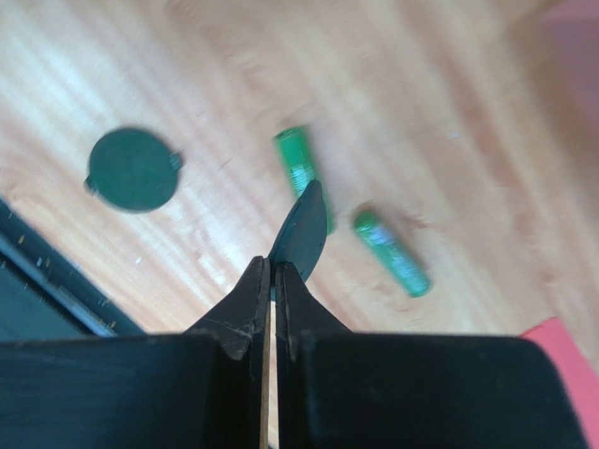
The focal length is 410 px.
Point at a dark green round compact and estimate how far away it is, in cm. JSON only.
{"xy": [135, 165], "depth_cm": 24.8}
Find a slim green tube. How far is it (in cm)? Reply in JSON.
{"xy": [385, 245], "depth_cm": 25.4}
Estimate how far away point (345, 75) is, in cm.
23.0
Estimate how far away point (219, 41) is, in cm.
22.2
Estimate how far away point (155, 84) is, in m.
0.231
